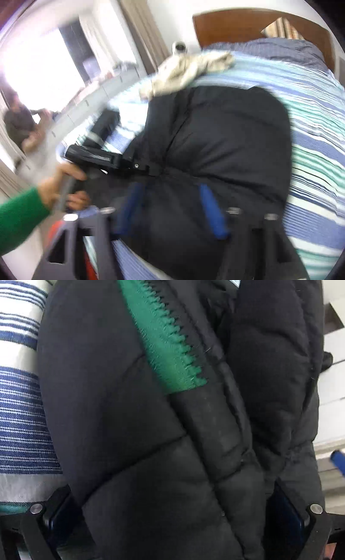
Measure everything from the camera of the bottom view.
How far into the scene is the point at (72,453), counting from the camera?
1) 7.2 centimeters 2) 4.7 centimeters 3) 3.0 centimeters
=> 1
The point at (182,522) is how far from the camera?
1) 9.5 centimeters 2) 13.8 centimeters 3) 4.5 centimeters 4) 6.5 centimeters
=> 4
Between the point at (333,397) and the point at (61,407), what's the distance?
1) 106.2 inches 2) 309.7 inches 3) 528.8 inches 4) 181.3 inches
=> 1
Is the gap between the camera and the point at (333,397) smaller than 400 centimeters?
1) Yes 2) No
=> 1
